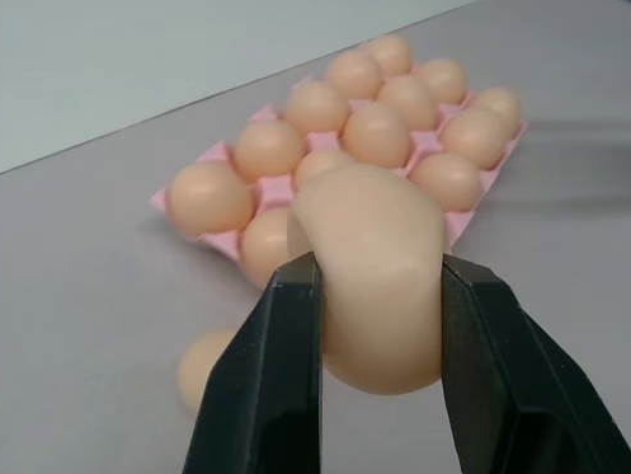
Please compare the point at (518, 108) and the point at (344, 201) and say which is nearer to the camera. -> The point at (344, 201).
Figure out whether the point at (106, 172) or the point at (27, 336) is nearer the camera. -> The point at (27, 336).
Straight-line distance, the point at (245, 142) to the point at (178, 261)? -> 7 cm.
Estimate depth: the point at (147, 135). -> 30 cm.
